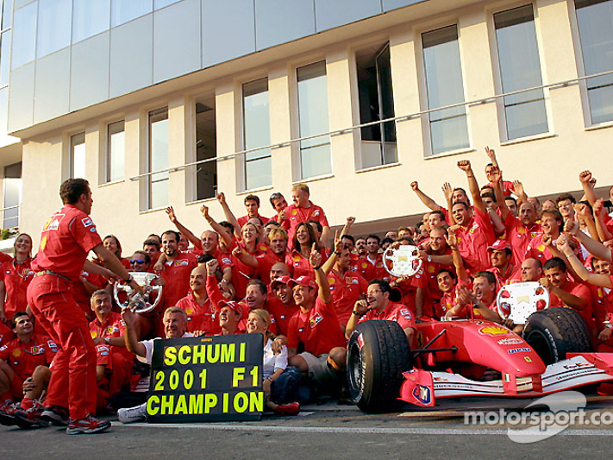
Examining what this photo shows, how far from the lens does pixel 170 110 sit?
15.7m

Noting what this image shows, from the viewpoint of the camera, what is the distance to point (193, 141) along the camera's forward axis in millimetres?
15542

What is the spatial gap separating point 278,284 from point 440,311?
202cm

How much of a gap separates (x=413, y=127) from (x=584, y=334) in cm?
798

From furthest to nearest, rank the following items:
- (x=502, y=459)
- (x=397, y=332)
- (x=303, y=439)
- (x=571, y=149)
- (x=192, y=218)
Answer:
1. (x=192, y=218)
2. (x=571, y=149)
3. (x=397, y=332)
4. (x=303, y=439)
5. (x=502, y=459)

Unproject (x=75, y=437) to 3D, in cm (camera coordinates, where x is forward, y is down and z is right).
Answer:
(438, 153, -171)

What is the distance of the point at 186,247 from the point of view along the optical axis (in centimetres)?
910

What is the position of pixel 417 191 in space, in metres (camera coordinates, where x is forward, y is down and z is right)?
(8.75, -0.57, 1.65)

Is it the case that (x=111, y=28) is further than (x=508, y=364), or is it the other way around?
(x=111, y=28)

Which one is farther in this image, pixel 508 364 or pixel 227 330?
pixel 227 330

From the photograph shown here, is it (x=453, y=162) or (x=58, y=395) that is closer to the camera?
(x=58, y=395)

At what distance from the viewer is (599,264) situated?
5872mm

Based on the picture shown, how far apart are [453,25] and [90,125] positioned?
10446mm

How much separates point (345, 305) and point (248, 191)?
7691mm

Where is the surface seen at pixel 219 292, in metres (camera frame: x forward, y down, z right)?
(7.20, 0.75, -1.06)

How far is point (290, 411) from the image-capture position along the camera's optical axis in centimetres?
518

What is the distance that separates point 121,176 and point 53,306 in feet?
40.8

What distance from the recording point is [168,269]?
8.08m

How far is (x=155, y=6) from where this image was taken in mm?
15382

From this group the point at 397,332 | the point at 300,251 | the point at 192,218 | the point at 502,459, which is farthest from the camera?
the point at 192,218

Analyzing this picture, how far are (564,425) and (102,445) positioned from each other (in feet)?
10.0

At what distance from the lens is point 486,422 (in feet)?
13.5

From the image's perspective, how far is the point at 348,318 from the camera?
7.05 metres
